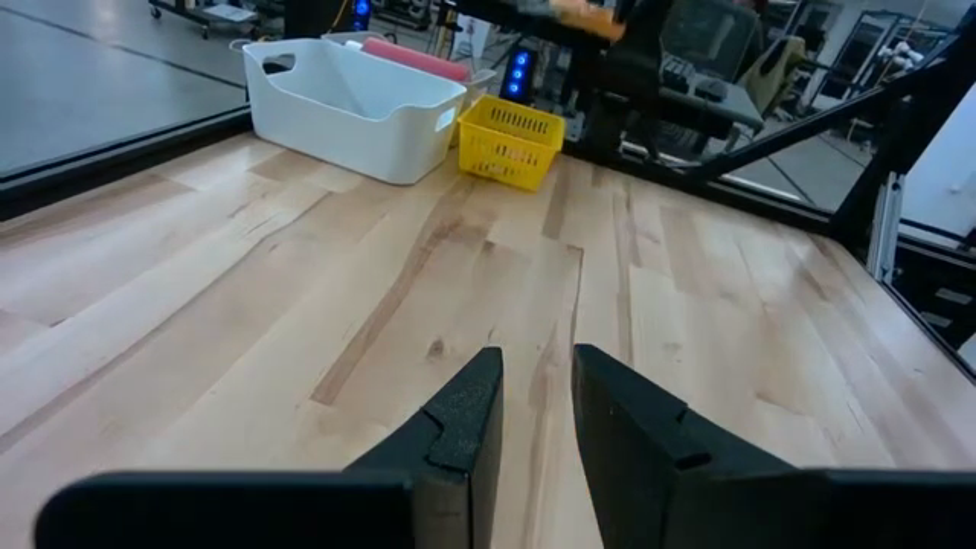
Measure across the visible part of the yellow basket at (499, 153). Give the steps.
True size ≈ 10.3 cm
Edges: (461, 128), (555, 156)
Size in the image = sqrt((555 - 461)^2 + (156 - 128)^2) = 98 px
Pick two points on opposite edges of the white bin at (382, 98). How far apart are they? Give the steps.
True size ≈ 20.3 cm
Edges: (245, 75), (448, 141)
Size in the image = sqrt((448 - 245)^2 + (141 - 75)^2) = 213 px
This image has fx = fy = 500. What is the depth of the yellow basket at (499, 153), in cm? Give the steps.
Distance from the camera = focal length * true size / size in the image = 500 * 10.3 / 98 = 52.6 cm
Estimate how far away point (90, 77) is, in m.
2.584
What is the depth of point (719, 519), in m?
0.050
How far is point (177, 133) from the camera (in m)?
0.423
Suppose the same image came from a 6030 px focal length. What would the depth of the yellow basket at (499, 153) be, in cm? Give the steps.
Distance from the camera = focal length * true size / size in the image = 6030 * 10.3 / 98 = 633.8 cm
